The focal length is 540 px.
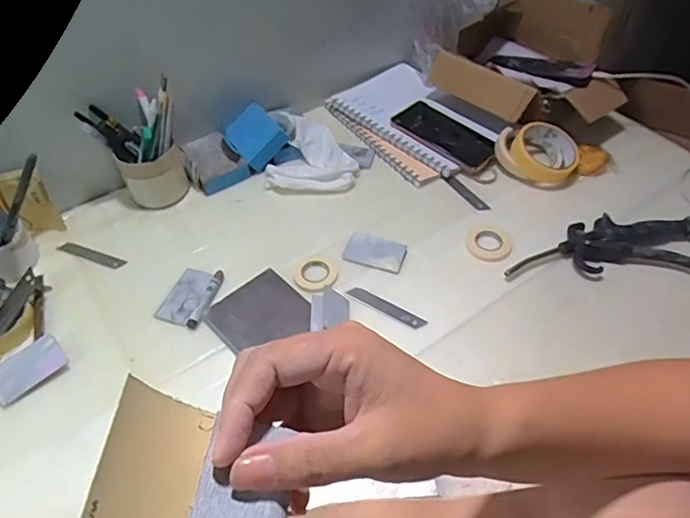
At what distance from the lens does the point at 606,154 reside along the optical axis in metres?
0.735

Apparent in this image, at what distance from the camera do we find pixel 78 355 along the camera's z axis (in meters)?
0.588

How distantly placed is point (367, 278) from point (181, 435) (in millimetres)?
456

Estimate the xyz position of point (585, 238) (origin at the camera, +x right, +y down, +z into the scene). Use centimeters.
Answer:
(29.2, -2.5, 65.2)

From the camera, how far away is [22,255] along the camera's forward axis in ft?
2.206

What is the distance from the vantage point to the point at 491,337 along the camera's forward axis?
597 millimetres

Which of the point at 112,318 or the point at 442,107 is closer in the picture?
the point at 112,318

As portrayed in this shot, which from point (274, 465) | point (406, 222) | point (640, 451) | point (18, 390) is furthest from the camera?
point (406, 222)

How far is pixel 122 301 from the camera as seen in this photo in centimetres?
64.2

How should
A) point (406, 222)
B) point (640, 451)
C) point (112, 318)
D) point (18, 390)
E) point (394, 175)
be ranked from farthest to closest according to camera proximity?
point (394, 175), point (406, 222), point (112, 318), point (18, 390), point (640, 451)

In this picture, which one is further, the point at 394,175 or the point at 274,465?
the point at 394,175

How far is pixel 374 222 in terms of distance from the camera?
697 millimetres

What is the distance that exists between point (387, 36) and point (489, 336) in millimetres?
576

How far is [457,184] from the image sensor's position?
74.9 centimetres

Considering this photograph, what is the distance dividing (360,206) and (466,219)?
0.141 meters

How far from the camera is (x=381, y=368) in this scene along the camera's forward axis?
22.2 cm

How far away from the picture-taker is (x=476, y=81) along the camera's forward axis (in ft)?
2.595

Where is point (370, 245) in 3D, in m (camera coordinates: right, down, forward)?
(0.032, -0.017, 0.671)

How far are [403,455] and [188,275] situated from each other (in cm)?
50.3

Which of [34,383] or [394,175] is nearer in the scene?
[34,383]

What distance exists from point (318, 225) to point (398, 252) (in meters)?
0.113

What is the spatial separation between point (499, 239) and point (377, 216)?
157mm

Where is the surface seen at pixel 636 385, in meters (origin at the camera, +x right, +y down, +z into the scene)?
(0.164, 0.071, 0.302)
